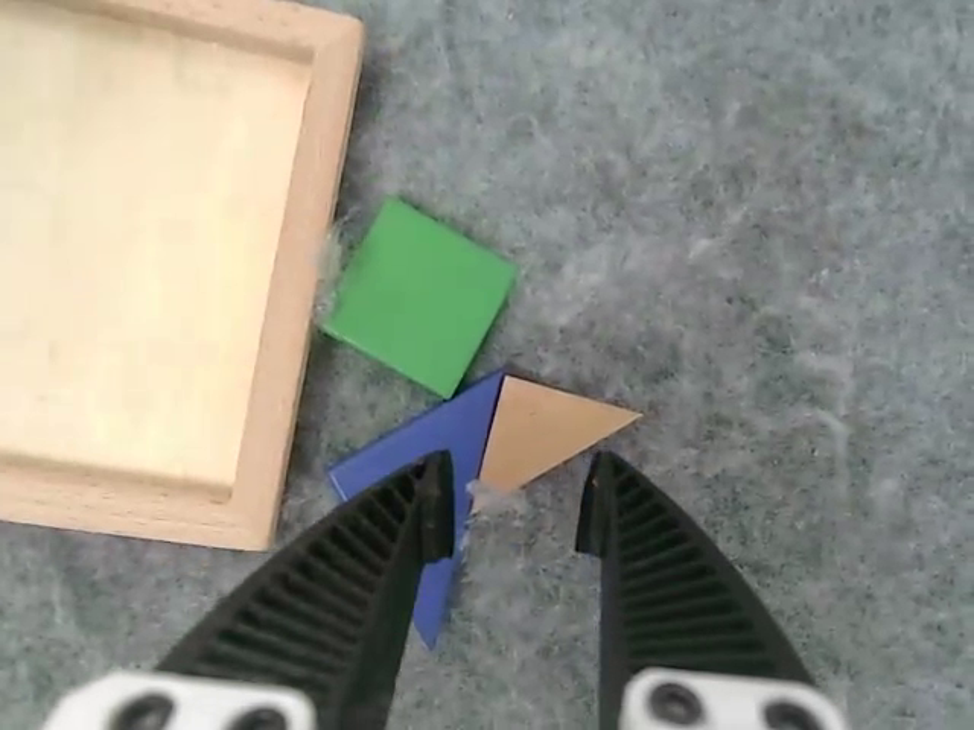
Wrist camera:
Query: Would a gripper nudging the wooden tray seen at [174, 130] straight to the image's vertical midline push it left or right?
Result: Right
Query: Suppose a haze effect is added that grows stronger toward the top of the picture; which of the green square or the dark blue triangle seen at [458, 425] looks hazier?
Result: The green square
